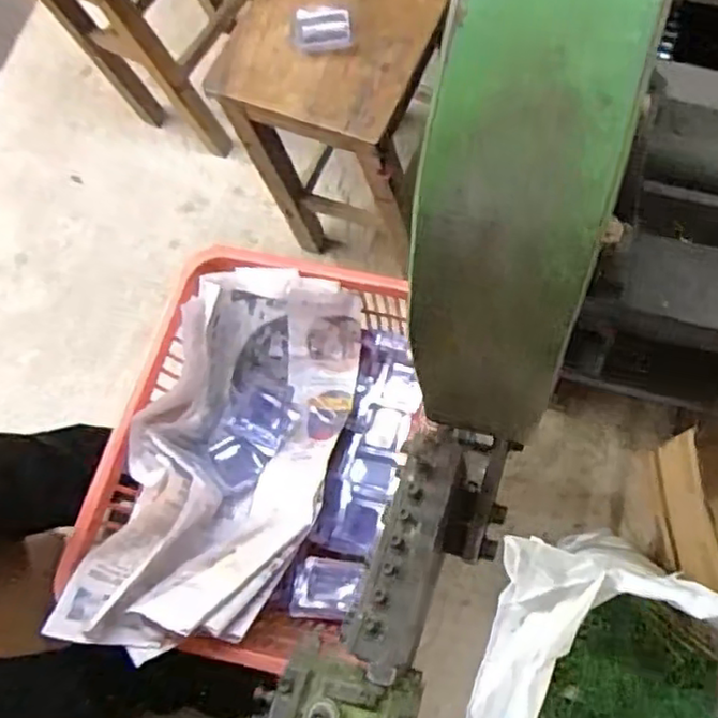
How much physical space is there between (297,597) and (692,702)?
0.488 metres

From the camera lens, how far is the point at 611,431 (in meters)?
1.166

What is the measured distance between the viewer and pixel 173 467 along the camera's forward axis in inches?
37.83

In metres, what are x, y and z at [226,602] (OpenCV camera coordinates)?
(-0.130, 0.259, 0.804)

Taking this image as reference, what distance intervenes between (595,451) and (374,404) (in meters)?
0.411

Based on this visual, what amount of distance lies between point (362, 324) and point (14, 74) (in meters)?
1.198

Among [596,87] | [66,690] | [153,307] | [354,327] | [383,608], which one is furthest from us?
[153,307]

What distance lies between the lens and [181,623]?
78.7 centimetres

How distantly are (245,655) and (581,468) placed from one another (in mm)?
624

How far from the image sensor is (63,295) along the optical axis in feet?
5.164

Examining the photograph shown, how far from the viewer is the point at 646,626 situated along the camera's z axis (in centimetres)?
77.2

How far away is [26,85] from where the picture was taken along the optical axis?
1.761 m

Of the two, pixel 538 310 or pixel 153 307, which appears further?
pixel 153 307

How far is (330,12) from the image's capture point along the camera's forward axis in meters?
0.984

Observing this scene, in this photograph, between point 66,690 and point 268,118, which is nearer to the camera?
point 66,690

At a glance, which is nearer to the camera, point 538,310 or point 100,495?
point 538,310

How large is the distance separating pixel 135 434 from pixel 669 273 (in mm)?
756

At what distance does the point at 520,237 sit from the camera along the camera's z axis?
0.791 feet

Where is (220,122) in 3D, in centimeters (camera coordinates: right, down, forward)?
(-25.6, -47.0, 150.6)

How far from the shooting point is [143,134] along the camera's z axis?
5.437 feet

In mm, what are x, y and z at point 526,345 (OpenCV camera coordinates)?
(69, -5, 279)

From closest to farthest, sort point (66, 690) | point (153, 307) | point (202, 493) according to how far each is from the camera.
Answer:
point (66, 690), point (202, 493), point (153, 307)

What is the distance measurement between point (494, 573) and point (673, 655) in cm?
40.8
